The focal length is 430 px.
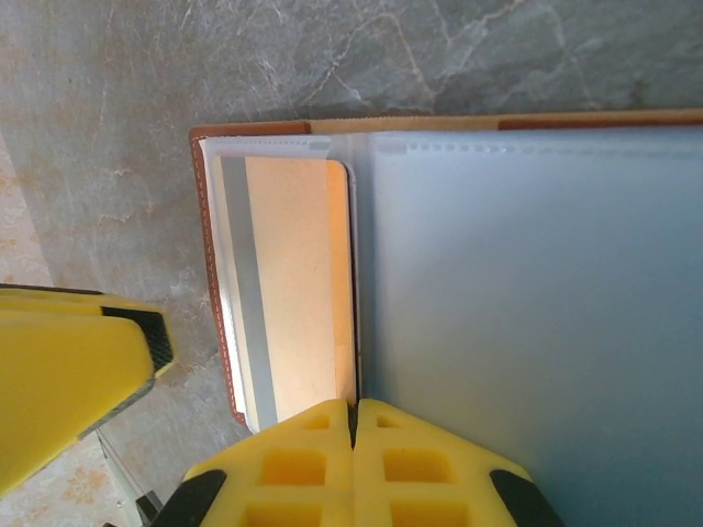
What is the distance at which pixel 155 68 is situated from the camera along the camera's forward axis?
0.142 meters

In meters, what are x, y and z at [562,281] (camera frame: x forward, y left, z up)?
(0.058, -0.028, -0.003)

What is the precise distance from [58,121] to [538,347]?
0.991 ft

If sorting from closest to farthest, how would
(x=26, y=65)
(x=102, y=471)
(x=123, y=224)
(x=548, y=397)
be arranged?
(x=548, y=397)
(x=123, y=224)
(x=26, y=65)
(x=102, y=471)

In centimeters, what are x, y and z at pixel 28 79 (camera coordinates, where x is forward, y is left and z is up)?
(28.7, 22.1, 12.2)

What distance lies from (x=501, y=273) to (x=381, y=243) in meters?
0.022

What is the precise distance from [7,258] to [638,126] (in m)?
0.643

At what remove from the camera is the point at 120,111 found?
0.178 m

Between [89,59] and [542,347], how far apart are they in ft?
0.707

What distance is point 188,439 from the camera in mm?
248

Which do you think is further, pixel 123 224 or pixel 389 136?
pixel 123 224

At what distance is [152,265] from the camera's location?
0.669 feet

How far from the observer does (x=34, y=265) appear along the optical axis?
20.68 inches

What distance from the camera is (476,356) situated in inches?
2.73

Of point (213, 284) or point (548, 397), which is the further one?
point (213, 284)

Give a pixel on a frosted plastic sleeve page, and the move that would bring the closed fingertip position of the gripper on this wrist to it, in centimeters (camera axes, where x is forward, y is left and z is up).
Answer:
[527,306], offset (-3.2, -2.4, 2.8)

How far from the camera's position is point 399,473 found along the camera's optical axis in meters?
0.072

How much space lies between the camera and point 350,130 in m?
0.081
